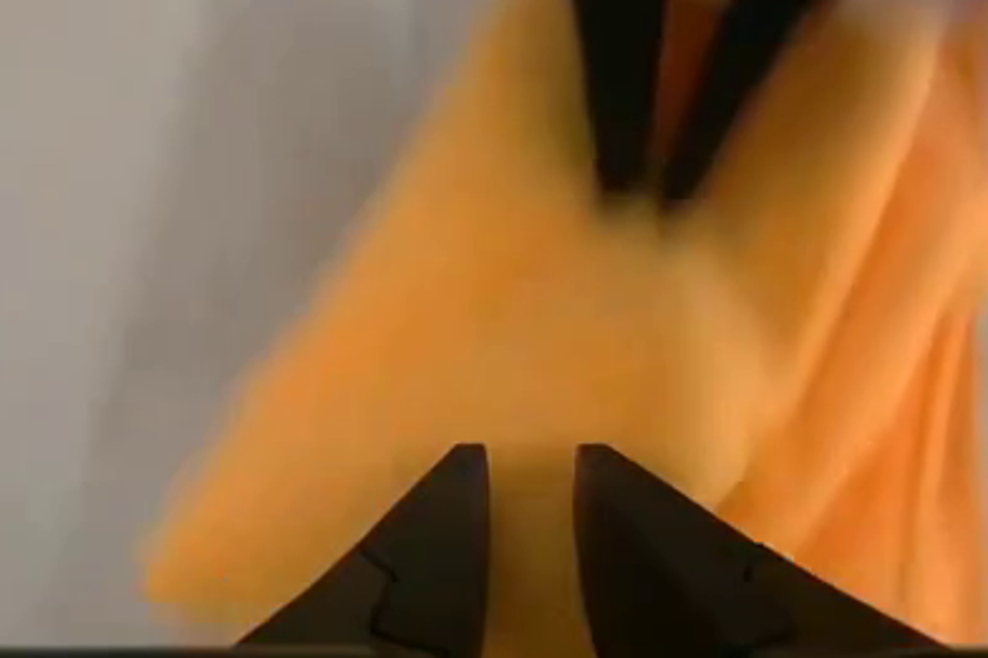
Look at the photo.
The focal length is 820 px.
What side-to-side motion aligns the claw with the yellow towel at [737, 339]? 34 millimetres right.
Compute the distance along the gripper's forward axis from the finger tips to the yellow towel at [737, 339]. 30 millimetres.
